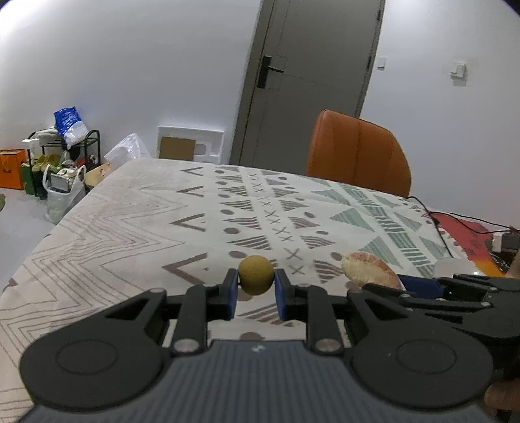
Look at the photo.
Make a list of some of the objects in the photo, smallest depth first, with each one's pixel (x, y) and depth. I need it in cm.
brown leather chair: [344, 148], 73.9 cm
white plastic bag: [59, 203], 112.7 cm
blue plastic bag: [69, 124], 116.5 cm
white plastic bag: [78, 131], 122.1 cm
white wall switch: [381, 61], 128.6 cm
white plastic bag: [131, 147], 130.5 cm
gray door: [320, 51], 132.3 cm
black metal rack: [93, 137], 134.6 cm

